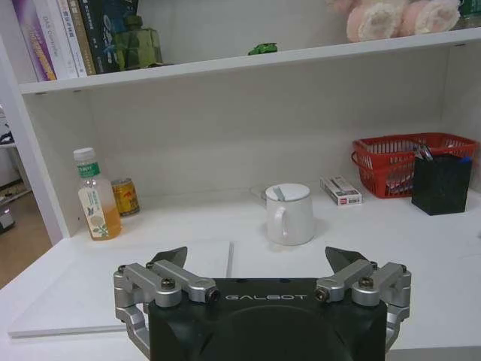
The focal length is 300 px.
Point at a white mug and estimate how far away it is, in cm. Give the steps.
Location: (289, 213)
Opposite edges: (287, 184), (291, 245)
Apparent span = sqrt((291 - 287)**2 + (245 - 184)**2) = 61 px
Physical span ~ 11.8 cm
Depth = focal length * physical span / apparent span = 300 * 11.8 / 61 = 58.0 cm
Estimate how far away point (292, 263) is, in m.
0.50
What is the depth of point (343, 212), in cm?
66.2
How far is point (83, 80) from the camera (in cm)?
57.7
